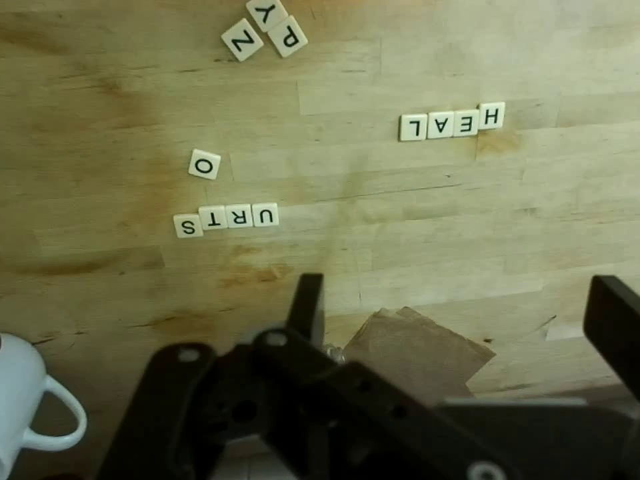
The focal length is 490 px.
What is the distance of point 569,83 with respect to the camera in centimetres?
33.9

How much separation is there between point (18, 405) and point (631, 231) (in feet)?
1.694

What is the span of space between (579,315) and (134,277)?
412 mm

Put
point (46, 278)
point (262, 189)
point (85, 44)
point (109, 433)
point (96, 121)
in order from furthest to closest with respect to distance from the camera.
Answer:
point (109, 433)
point (46, 278)
point (262, 189)
point (96, 121)
point (85, 44)

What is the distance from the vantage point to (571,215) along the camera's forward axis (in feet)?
1.321

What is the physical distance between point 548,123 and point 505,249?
0.373ft

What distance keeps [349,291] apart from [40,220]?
23.8cm

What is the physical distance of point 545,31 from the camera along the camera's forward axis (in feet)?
1.042

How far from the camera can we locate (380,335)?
0.453m

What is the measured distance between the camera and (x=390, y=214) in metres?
0.386

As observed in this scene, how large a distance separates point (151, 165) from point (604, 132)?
33.7cm

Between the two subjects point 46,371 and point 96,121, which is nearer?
point 96,121

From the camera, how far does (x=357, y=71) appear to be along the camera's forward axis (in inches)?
12.71

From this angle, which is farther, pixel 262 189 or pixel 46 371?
pixel 46 371

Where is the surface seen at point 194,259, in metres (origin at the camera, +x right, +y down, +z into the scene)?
(-0.098, 0.015, 0.393)

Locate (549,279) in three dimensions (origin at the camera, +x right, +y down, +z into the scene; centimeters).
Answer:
(21.3, 3.6, 44.0)

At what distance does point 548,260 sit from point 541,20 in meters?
0.209

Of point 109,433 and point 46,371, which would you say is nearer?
point 46,371

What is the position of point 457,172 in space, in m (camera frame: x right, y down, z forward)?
(0.106, -0.052, 0.370)

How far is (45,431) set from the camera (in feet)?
1.600

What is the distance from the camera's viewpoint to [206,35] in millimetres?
304

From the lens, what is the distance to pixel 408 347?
1.523 feet

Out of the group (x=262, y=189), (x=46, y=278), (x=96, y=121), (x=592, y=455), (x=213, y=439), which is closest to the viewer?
(x=592, y=455)
